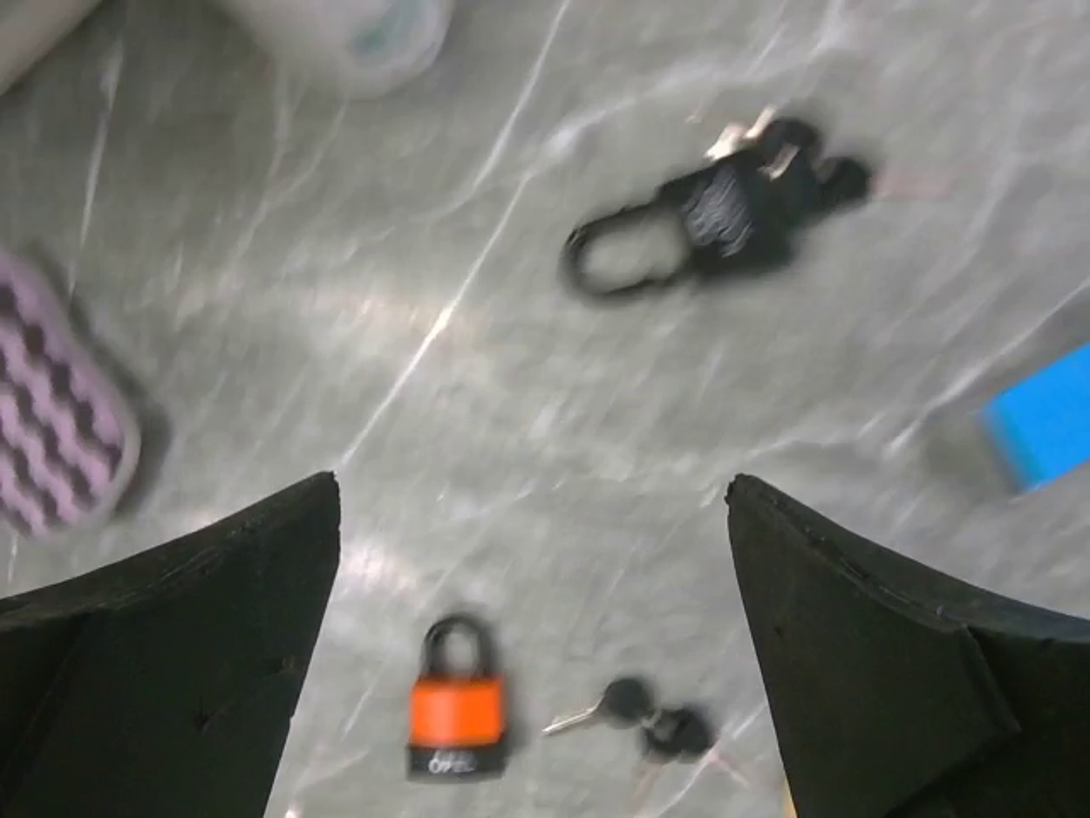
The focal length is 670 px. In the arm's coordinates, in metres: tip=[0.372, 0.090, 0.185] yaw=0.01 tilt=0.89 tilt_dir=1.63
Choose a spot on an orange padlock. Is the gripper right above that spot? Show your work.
Orange padlock: pixel (460, 711)
Spot straight below the gripper: (575, 448)
Gap right in the image ~ -0.052 m
Gap up in the image ~ -0.120 m
Image right, in the arm's axes = (cos(yaw), sin(yaw)) = (cos(0.01), sin(0.01)) = (1.000, 0.010)
Image up, in the arm's axes = (-sin(yaw), cos(yaw)) = (-0.010, 1.000)
Move = gap right * image right + gap up * image up = -0.052 * (1.000, 0.010) + (-0.120) * (-0.010, 1.000) = (-0.051, -0.121) m
New position = tip + move = (0.372, 0.090) + (-0.051, -0.121) = (0.321, -0.031) m
Distance to move = sqrt((-0.051)**2 + (-0.121)**2) = 0.131 m
Lined up (within 0.02 m)? 0.131 >= 0.02, so no
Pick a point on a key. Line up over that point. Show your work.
Key: pixel (625, 702)
Spot straight below the gripper: (575, 448)
Gap right in the image ~ 0.024 m
Gap up in the image ~ -0.123 m
Image right, in the arm's axes = (cos(yaw), sin(yaw)) = (cos(0.01), sin(0.01)) = (1.000, 0.010)
Image up, in the arm's axes = (-sin(yaw), cos(yaw)) = (-0.010, 1.000)
Move = gap right * image right + gap up * image up = 0.024 * (1.000, 0.010) + (-0.123) * (-0.010, 1.000) = (0.025, -0.123) m
New position = tip + move = (0.372, 0.090) + (0.025, -0.123) = (0.397, -0.033) m
Distance to move = sqrt(0.025**2 + (-0.123)**2) = 0.126 m
Already lined up (within 0.02 m)? 0.126 >= 0.02, so no
